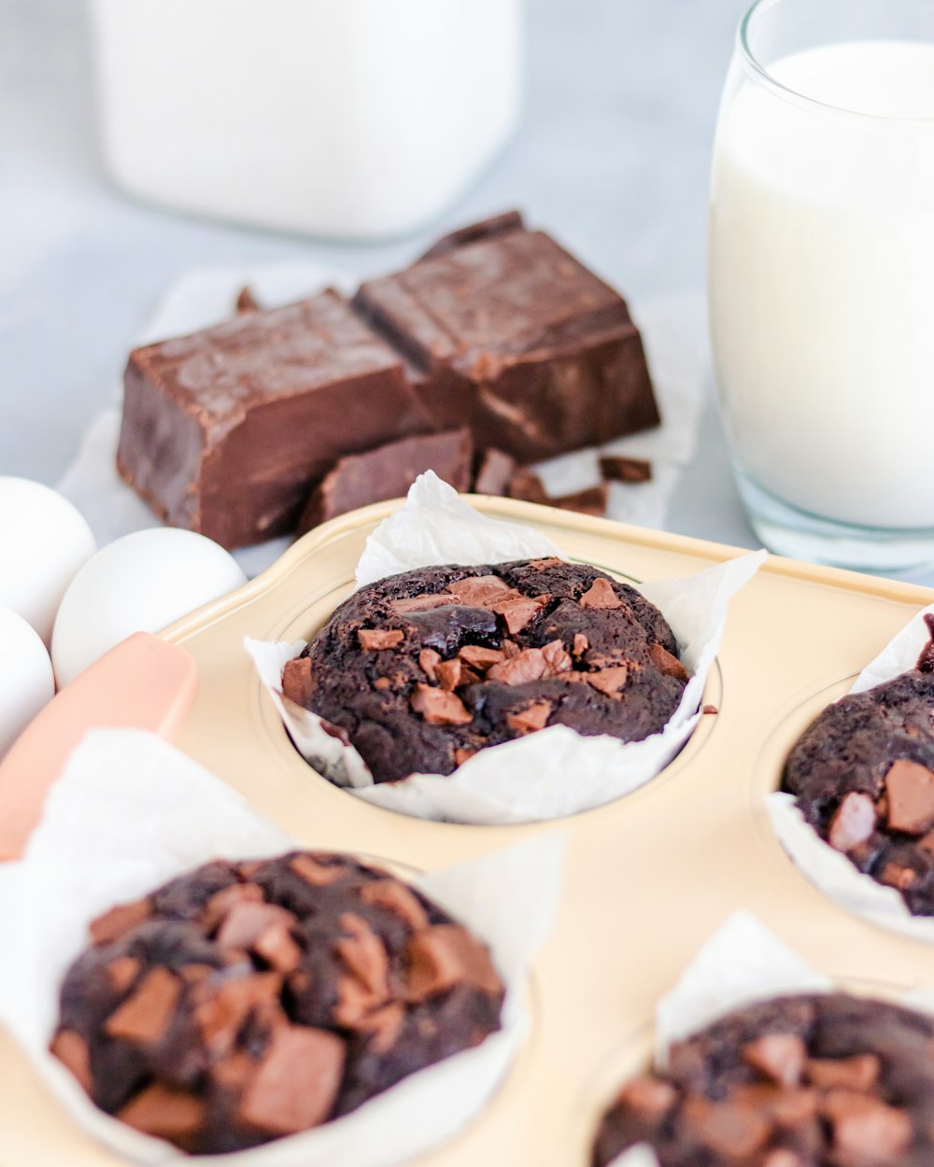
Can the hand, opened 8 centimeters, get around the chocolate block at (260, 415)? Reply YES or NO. YES
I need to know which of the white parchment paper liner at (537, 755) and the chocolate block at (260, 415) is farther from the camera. chocolate block
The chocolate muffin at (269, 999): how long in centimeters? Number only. 6.7
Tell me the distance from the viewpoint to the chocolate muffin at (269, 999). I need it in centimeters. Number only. 32.6
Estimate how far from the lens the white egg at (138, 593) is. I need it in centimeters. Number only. 42.1
